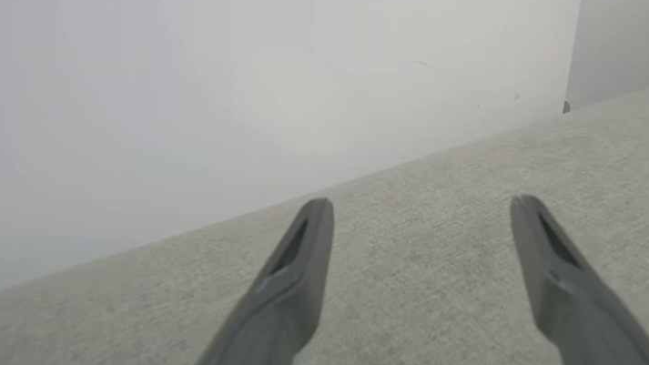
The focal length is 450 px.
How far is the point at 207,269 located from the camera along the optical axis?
22.8cm

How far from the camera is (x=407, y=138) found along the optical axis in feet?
1.656

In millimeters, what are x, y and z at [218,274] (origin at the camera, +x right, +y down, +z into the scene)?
(-47, 41, 224)

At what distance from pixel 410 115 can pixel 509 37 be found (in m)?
0.164

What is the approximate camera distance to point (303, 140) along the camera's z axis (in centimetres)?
45.2

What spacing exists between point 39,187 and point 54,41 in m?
0.109

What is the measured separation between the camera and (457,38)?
1.562ft

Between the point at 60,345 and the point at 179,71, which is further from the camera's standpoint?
the point at 179,71

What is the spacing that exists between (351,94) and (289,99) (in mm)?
64

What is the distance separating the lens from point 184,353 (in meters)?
0.183

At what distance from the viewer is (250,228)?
25.2 centimetres

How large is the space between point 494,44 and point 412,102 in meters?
0.130

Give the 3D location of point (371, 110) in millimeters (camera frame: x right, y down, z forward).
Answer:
(49, -76, 470)

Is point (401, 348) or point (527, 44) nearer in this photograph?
point (401, 348)

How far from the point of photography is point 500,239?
206mm

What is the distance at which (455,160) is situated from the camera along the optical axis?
291 mm

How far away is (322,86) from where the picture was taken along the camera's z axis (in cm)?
43.6

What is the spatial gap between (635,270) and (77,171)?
381 millimetres

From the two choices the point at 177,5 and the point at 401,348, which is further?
the point at 177,5

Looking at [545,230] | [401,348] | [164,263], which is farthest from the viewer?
[164,263]

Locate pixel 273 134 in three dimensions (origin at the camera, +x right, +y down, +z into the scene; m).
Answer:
(-0.046, -0.046, 0.435)

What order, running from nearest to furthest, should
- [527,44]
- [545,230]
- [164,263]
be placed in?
1. [545,230]
2. [164,263]
3. [527,44]

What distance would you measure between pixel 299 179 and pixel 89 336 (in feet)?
0.917
